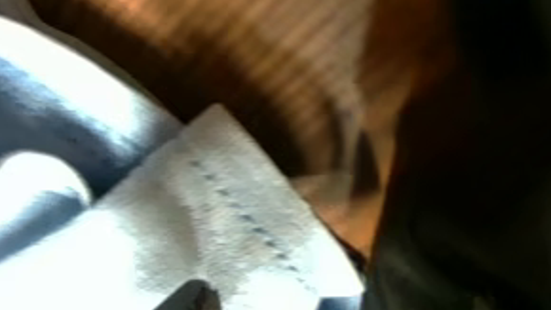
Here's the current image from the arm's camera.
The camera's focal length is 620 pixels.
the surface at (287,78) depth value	10.9 centimetres
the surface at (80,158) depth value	10.0 centimetres
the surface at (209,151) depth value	10.2 centimetres
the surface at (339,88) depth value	11.0 centimetres
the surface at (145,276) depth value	10.8 centimetres
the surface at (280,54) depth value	10.5 centimetres
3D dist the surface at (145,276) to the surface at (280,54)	4.3 centimetres
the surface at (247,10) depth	9.9 centimetres
